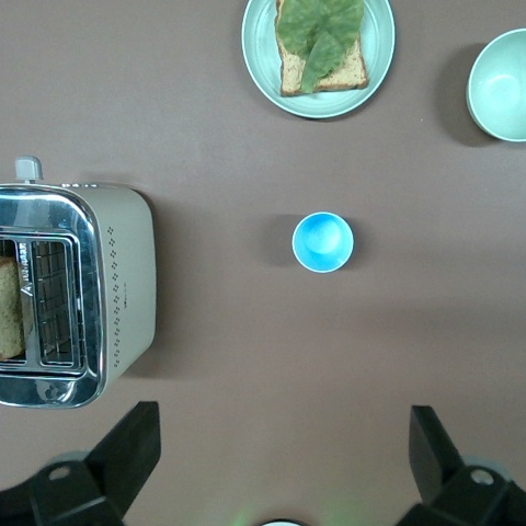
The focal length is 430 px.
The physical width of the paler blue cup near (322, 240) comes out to 84mm.
